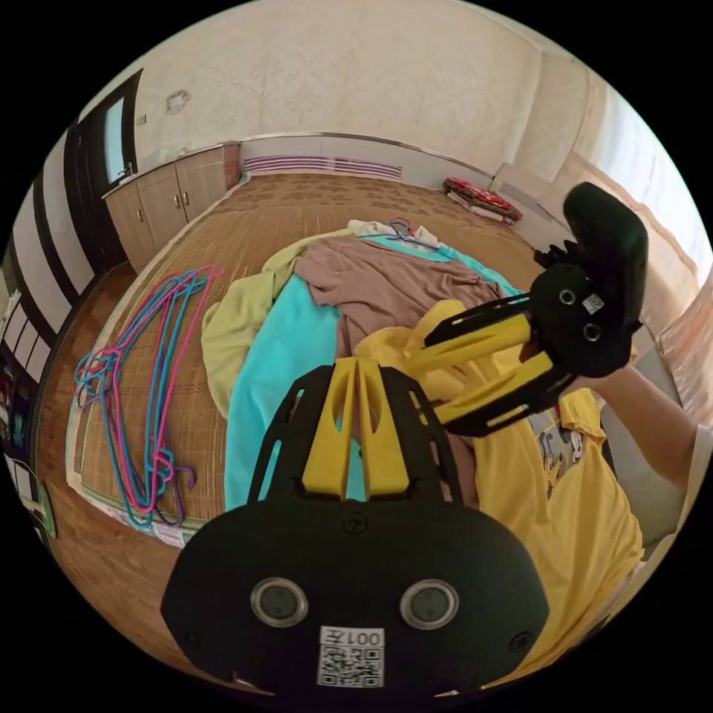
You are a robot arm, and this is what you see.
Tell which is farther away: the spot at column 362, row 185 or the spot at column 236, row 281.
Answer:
Of the spot at column 362, row 185 and the spot at column 236, row 281, the camera is farther from the spot at column 362, row 185.
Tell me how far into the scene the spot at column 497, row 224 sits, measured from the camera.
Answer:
Along the camera's viewing axis, the spot at column 497, row 224 is 1253 millimetres out.
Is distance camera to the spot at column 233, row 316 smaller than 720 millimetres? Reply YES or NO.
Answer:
YES
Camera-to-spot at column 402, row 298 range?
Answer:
The distance from the camera to the spot at column 402, row 298 is 369 millimetres.
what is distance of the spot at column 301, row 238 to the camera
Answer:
The distance from the camera to the spot at column 301, row 238 is 542 millimetres.
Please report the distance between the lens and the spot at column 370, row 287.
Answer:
From the viewpoint of this photo, the spot at column 370, row 287 is 348 millimetres away.
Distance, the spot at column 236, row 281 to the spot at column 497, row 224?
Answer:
Straight-line distance, the spot at column 236, row 281 to the spot at column 497, row 224: 1880 millimetres.
